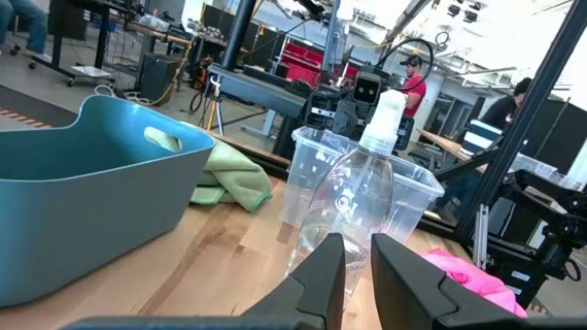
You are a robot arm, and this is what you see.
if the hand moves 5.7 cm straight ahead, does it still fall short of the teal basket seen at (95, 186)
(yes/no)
Yes.
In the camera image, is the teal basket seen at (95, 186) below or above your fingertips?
Above.
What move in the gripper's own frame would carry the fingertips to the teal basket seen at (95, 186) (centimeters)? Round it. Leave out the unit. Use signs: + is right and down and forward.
-19, 3, 14
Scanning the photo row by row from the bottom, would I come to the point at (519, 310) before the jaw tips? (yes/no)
Yes.
